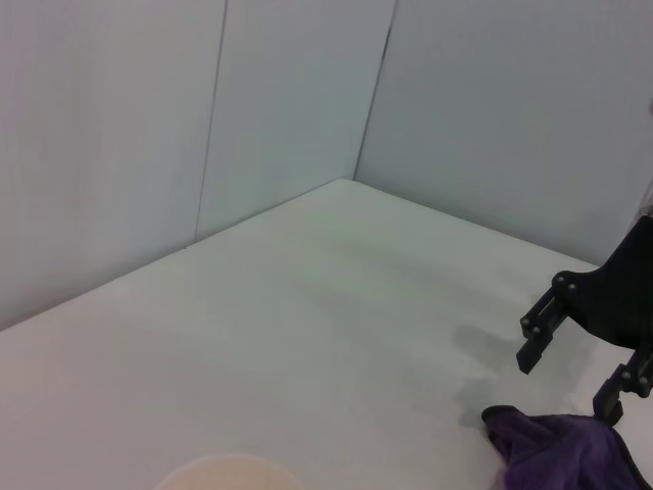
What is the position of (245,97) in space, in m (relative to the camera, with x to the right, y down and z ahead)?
(-0.073, -0.149, 0.615)

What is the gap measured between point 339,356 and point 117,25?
11.88 inches

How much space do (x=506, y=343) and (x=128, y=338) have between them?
0.34 metres

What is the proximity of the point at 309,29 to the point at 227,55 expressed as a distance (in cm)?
14.4

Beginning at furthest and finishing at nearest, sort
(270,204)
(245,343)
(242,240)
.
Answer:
1. (270,204)
2. (242,240)
3. (245,343)

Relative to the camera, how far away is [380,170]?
933 millimetres

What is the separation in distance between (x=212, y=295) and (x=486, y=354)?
0.828 ft

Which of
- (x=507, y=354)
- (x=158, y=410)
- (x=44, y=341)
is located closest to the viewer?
(x=158, y=410)

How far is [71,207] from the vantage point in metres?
0.47

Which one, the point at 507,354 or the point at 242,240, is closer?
the point at 507,354

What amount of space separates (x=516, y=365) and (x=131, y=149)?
0.38m

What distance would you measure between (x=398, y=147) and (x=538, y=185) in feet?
0.66

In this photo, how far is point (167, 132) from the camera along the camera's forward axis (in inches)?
21.05

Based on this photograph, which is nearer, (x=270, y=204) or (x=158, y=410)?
(x=158, y=410)

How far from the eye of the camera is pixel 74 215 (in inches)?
18.93

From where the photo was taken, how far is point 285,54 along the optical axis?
0.65m

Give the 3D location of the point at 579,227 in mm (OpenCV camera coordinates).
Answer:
(347, -28, 840)

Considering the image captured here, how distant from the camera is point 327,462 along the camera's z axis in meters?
0.40

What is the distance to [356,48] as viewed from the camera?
31.16 inches

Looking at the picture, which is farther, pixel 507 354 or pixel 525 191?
pixel 525 191

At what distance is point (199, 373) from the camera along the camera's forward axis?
0.46 meters

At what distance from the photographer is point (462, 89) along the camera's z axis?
33.31 inches

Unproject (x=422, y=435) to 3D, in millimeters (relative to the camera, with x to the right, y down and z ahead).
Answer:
(74, 135, 448)
